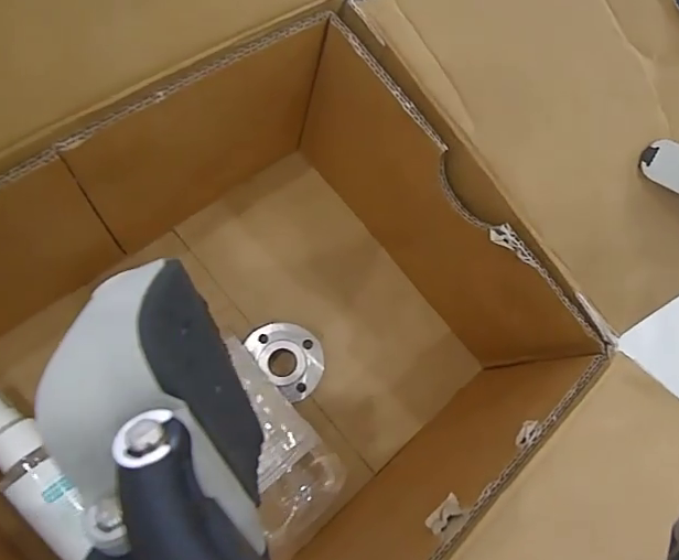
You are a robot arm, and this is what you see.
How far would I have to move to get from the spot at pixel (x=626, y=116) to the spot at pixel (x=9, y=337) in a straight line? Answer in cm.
36.8 centimeters
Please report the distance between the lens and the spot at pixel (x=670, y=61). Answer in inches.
9.0 inches
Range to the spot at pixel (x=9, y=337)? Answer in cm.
34.7 centimeters
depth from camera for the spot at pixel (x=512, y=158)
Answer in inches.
10.5 inches
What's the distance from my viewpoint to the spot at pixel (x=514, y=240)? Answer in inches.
11.0 inches
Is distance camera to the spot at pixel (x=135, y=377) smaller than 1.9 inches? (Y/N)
N
